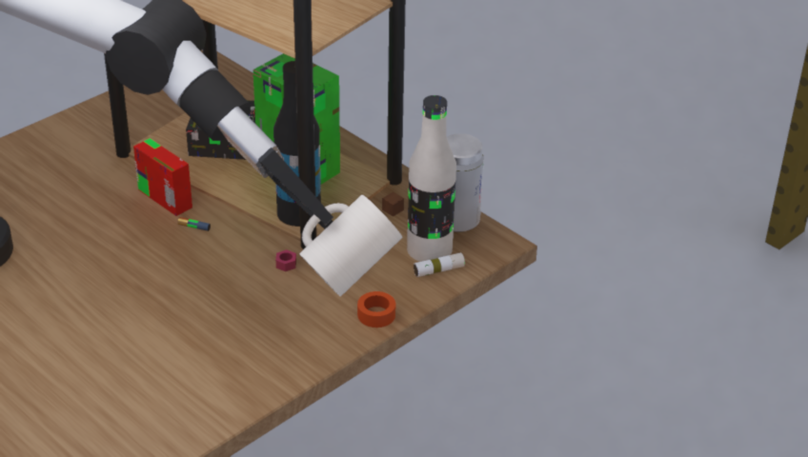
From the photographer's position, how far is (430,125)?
1.800 meters

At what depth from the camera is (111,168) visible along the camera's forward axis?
206.7 cm

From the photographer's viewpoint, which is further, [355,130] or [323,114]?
[355,130]

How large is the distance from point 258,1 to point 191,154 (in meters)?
0.306

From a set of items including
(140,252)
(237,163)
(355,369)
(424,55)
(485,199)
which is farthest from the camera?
(424,55)

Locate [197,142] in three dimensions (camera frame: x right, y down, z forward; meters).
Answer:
(-0.292, -0.122, 2.069)

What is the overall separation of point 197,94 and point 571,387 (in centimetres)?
153.9

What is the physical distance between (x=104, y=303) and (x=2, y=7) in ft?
1.341

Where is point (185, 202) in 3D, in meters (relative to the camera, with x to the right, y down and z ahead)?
(-0.296, -0.036, 1.981)

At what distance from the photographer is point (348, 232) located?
1601 mm

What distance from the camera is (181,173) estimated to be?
195.0 centimetres

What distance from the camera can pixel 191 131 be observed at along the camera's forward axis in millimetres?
2059

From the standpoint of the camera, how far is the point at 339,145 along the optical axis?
2.030m

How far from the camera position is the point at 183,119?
216.1 centimetres

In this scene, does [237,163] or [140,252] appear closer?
[140,252]

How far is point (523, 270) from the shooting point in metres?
3.280

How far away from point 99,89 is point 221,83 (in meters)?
2.291
